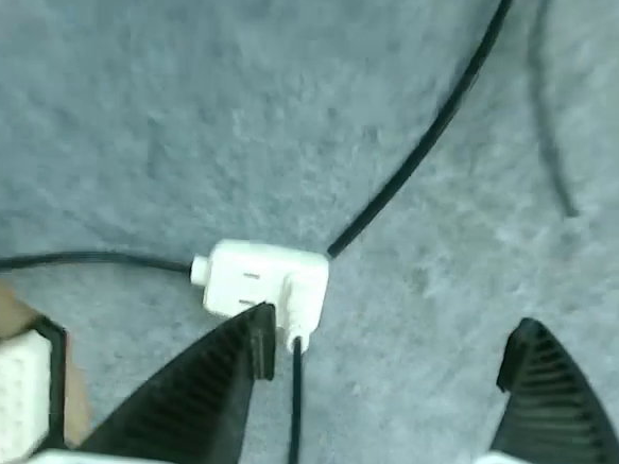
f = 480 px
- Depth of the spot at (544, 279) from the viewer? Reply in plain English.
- The distance between the lens and the spot at (544, 279) is 8.2 inches.
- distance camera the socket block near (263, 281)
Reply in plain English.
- The depth of the socket block near (263, 281) is 7.8 inches.
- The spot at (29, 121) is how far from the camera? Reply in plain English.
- The spot at (29, 121) is at a depth of 7.6 inches.
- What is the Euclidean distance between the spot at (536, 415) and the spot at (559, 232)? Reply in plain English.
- The distance separating the spot at (536, 415) and the spot at (559, 232) is roughly 5.2 inches.
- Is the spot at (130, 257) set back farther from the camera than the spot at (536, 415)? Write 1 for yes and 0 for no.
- 1
